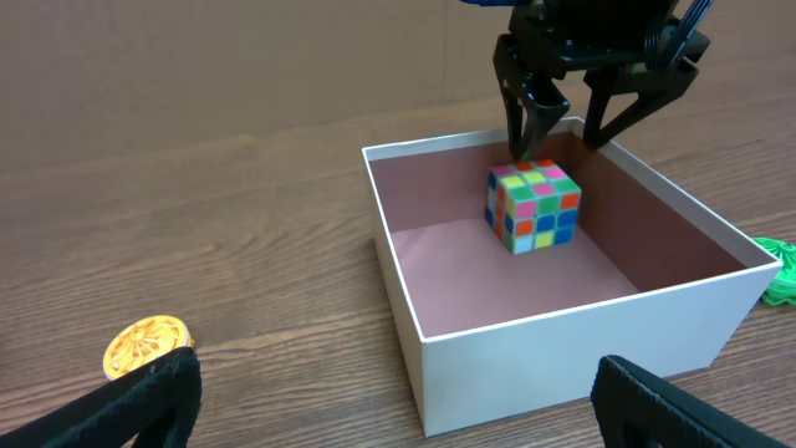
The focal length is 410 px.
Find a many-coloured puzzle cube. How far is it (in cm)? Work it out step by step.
Position in the image: (535, 193)
Edge pixels: (485, 214), (580, 195)
Size in the image = sqrt((580 - 485)^2 + (214 - 195)^2) = 97 px
Actual size: about 8.2 cm
Distance = focal length * actual size / size in the image = 410 * 8.2 / 97 = 34.7 cm
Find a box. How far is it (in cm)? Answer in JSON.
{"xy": [520, 356], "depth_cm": 19.7}
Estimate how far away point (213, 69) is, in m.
0.506
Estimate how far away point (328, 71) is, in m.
0.545
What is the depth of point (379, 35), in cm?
53.4
